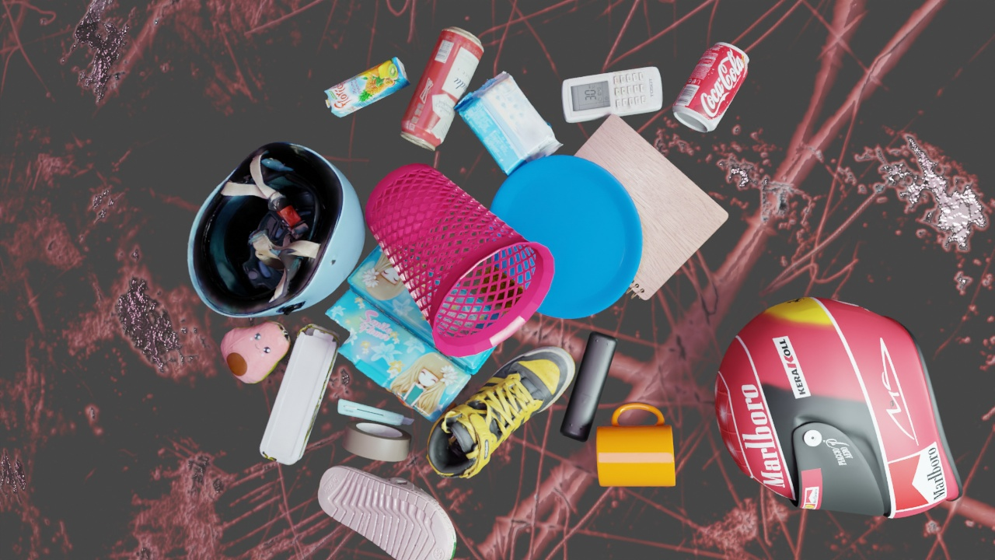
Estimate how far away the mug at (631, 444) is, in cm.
94.5
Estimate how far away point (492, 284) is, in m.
1.006
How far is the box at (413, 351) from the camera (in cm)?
100.1
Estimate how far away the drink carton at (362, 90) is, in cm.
107.0
